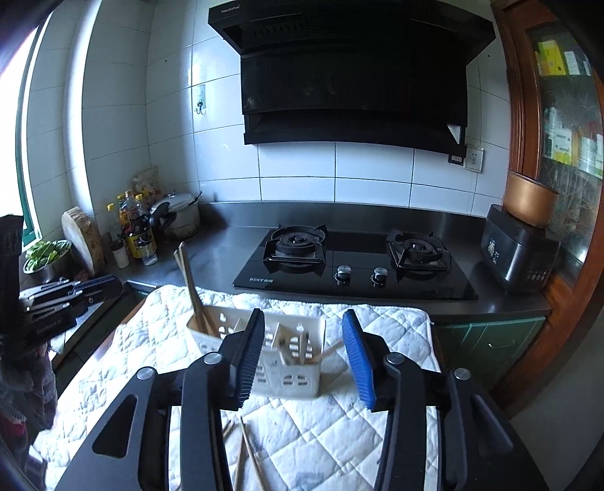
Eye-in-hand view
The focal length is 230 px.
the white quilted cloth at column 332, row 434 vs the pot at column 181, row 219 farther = The pot.
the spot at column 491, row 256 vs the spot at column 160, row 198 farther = The spot at column 160, row 198.
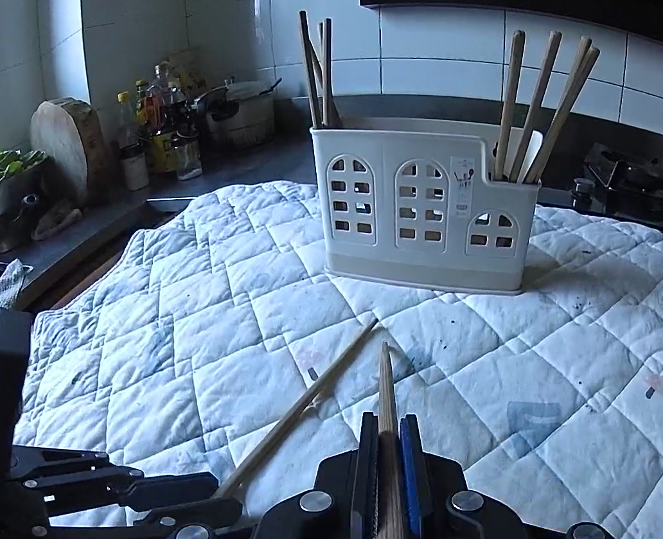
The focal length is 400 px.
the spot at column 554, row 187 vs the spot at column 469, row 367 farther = The spot at column 554, row 187.
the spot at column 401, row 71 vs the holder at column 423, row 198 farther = The spot at column 401, row 71.
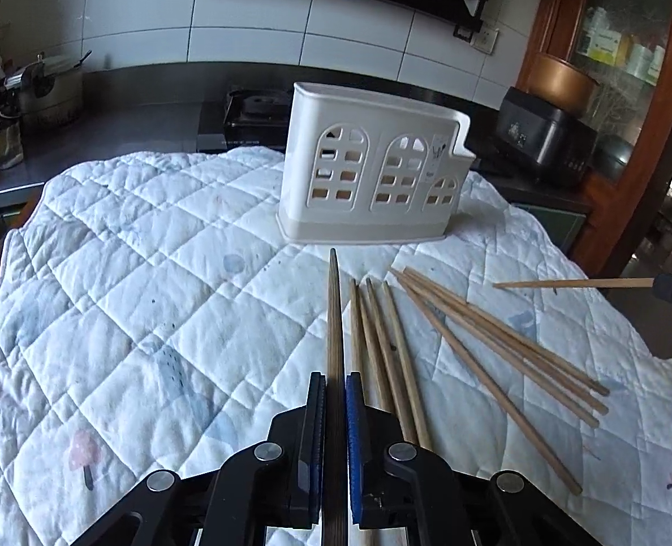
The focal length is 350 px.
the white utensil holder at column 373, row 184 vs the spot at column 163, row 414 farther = The white utensil holder at column 373, row 184.
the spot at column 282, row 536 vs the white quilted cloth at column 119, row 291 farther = The white quilted cloth at column 119, row 291.
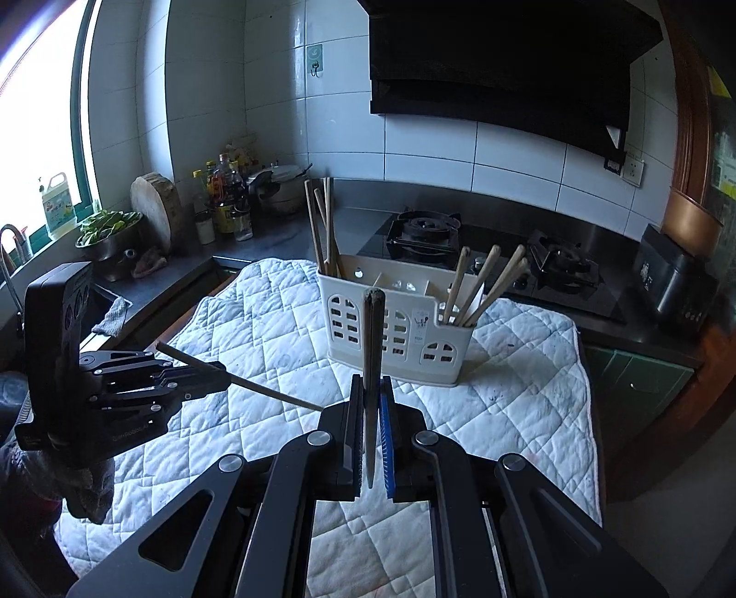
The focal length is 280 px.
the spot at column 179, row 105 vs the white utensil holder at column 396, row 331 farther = The spot at column 179, row 105.
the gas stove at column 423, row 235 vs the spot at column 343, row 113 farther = The spot at column 343, row 113.
